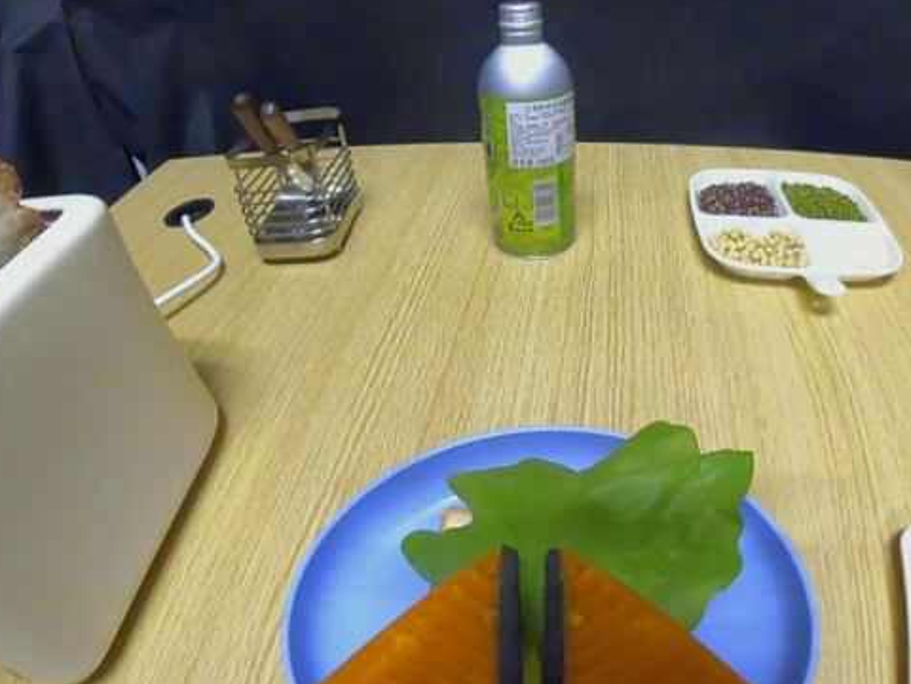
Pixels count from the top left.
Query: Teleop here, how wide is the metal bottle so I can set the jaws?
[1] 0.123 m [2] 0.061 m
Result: 2
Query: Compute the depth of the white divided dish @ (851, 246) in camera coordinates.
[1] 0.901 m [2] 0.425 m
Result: 2
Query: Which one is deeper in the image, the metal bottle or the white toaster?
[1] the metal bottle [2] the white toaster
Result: 1
